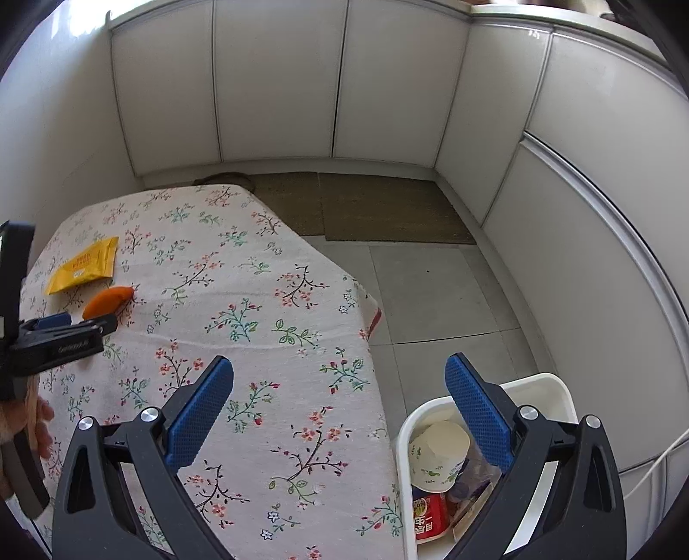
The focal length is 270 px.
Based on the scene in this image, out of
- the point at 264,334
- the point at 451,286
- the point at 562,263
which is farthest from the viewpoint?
the point at 451,286

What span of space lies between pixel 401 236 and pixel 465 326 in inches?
12.63

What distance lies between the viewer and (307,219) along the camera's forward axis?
29.92 inches

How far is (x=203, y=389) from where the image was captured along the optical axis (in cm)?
8.0

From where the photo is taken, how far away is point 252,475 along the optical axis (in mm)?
152

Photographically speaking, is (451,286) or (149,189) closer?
(451,286)

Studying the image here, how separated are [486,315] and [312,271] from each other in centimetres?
51.4

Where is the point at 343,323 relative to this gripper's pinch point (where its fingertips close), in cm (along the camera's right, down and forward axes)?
(0.3, -0.1, 11.9)

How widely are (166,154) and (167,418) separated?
1.032 m

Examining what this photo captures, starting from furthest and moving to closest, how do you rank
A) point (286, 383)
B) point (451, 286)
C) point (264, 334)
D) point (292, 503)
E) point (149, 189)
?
1. point (149, 189)
2. point (451, 286)
3. point (264, 334)
4. point (286, 383)
5. point (292, 503)

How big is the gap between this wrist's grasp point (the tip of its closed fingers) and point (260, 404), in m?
0.105

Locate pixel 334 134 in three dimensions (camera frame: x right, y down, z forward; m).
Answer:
(-0.019, -0.510, 0.801)

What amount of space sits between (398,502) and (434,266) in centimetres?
61.9

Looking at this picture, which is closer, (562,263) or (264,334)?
(264,334)

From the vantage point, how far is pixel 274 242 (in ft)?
1.006

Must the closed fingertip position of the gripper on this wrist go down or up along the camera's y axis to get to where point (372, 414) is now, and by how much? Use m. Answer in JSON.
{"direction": "down", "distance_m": 0.067}

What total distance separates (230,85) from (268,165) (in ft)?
1.120

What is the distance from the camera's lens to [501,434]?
2.29 inches

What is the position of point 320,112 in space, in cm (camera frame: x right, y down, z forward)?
(-6.4, -55.9, 72.8)

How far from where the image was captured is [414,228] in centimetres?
77.9

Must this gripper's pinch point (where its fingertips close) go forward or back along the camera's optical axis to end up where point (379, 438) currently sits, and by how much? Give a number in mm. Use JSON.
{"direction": "forward", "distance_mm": 53}

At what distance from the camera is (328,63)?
59.5 centimetres

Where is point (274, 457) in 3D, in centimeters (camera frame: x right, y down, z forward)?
(-4.9, 12.8, 16.4)

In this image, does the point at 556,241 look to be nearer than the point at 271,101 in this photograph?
Yes

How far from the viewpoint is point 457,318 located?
582 mm

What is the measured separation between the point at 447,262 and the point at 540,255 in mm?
278

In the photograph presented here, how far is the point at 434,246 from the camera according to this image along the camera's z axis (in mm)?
742
